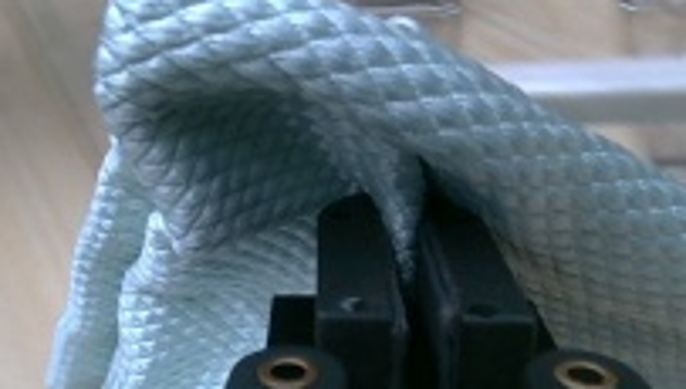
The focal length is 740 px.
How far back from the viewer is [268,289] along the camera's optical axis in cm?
10.9

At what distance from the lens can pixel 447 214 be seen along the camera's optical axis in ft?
0.31

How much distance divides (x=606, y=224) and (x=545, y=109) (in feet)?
0.05

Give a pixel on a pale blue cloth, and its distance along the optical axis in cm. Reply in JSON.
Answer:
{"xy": [315, 133], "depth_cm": 9.7}

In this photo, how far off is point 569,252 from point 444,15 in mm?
197

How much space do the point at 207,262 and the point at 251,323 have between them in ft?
0.05

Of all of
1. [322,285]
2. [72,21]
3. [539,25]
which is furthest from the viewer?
[72,21]

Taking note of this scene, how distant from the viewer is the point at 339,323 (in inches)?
2.90

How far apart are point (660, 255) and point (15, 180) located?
21.4cm

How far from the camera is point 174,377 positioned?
4.55 inches

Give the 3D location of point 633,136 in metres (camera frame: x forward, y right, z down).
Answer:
(0.222, 0.087, -0.017)

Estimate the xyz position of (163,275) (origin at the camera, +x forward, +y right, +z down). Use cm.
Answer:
(10.5, -2.6, 1.2)

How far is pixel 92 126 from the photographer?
0.26 metres

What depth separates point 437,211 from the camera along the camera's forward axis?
0.10 metres

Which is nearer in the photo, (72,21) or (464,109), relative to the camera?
(464,109)

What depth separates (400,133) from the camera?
3.42 inches

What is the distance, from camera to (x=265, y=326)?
0.11m

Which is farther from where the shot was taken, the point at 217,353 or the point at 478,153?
the point at 217,353
